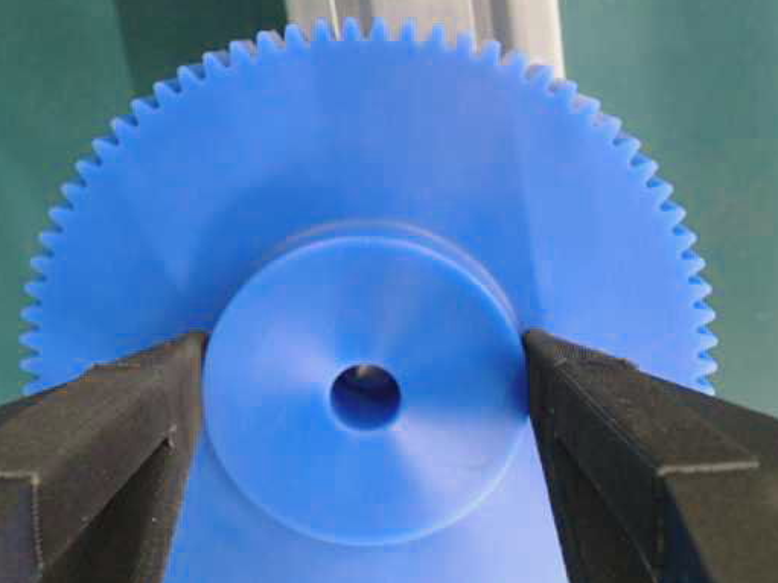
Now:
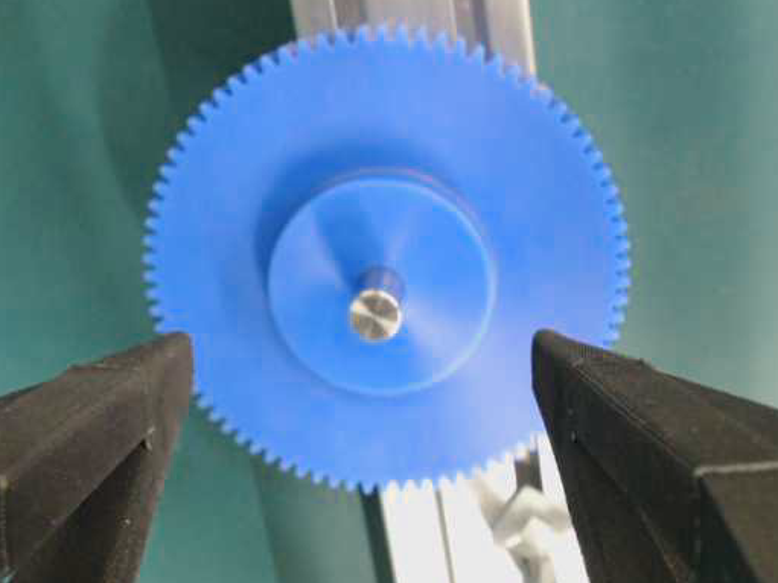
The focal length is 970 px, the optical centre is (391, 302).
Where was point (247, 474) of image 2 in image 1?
hidden
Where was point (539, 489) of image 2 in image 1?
hidden
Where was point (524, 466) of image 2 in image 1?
hidden
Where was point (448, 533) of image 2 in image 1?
out of view
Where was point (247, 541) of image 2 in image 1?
out of view
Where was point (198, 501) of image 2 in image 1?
hidden
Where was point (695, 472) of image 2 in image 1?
on the gripper
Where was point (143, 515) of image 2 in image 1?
on the gripper
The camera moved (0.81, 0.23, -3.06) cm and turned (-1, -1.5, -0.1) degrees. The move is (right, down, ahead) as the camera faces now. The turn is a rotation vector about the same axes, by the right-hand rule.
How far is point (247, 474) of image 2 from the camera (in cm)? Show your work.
Same point in image 1: hidden, so can't triangulate
Depth ≈ 32.5 cm
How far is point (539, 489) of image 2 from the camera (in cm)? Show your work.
Same point in image 1: hidden, so can't triangulate
Depth ≈ 28.8 cm
